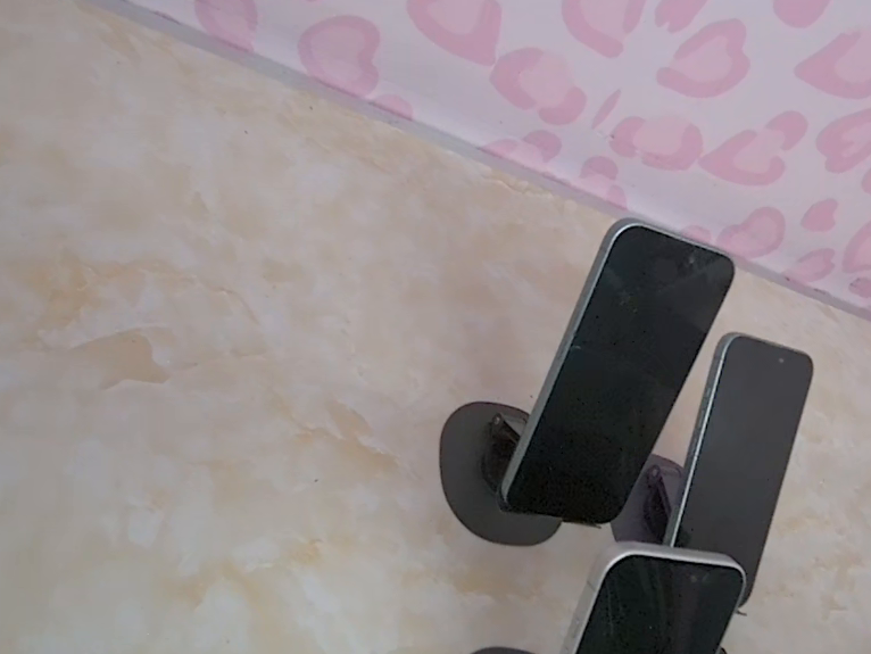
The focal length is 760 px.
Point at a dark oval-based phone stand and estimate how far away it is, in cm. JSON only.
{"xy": [479, 433], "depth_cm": 44.7}
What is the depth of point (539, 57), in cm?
54.1
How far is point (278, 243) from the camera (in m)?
0.446
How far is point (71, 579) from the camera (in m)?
0.318
